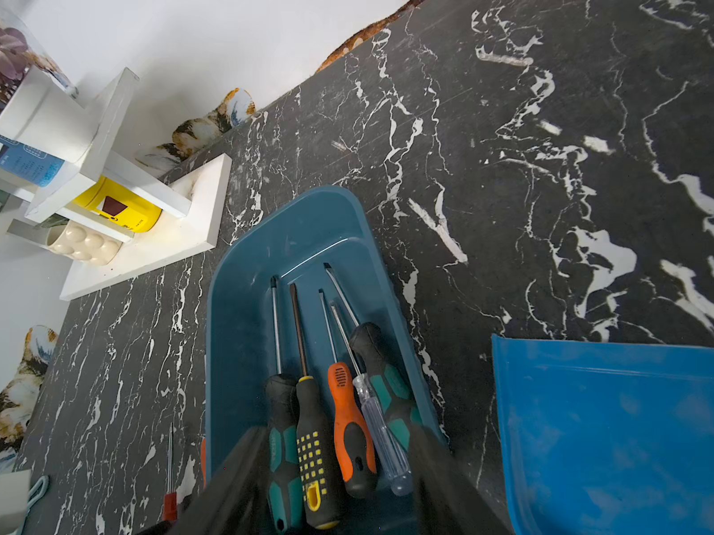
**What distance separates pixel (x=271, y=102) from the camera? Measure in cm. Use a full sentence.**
The distance from the camera to pixel (x=271, y=102) is 48.9 centimeters.

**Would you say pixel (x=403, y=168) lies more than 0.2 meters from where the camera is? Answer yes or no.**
yes

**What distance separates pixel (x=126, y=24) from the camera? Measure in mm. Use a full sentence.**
In this image, the depth of pixel (x=126, y=24) is roughly 411 millimeters.

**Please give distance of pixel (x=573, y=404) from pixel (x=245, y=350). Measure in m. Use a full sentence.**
In the real scene, pixel (x=573, y=404) and pixel (x=245, y=350) are separated by 0.258 meters, point to point.

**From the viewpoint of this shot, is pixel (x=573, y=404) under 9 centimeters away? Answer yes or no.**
no

